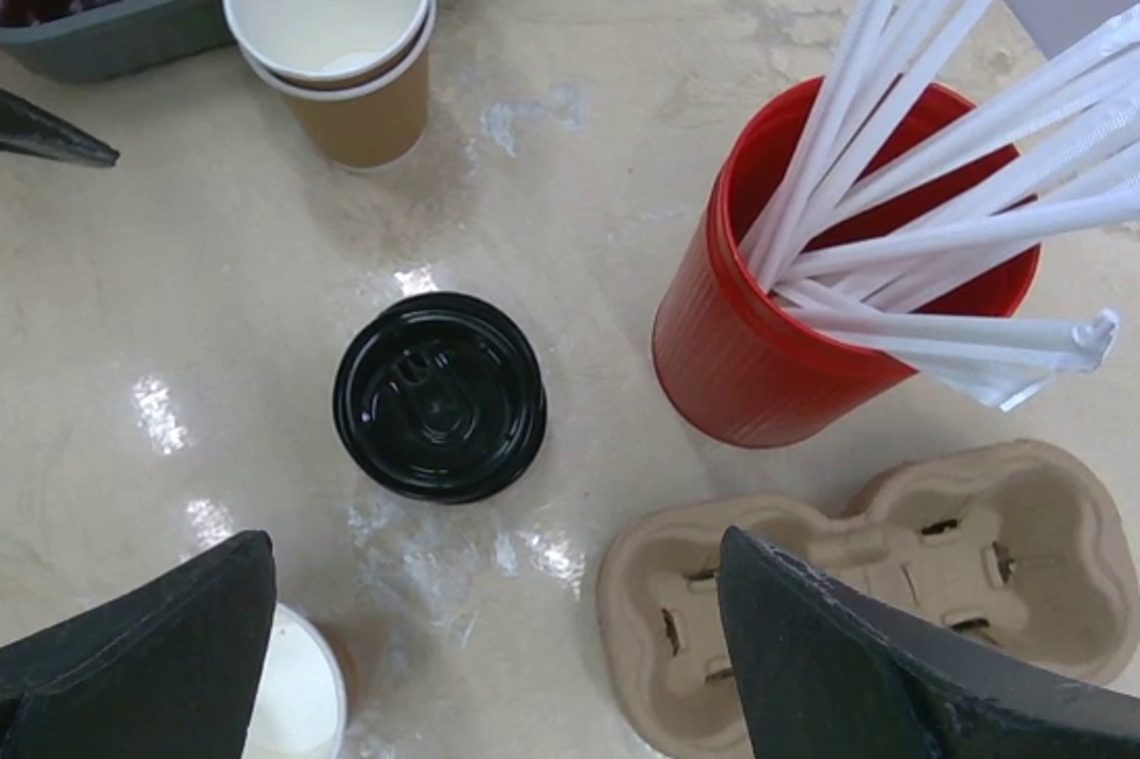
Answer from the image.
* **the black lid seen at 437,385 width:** 0.09 m
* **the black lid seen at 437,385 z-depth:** 0.37 m
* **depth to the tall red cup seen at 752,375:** 0.31 m
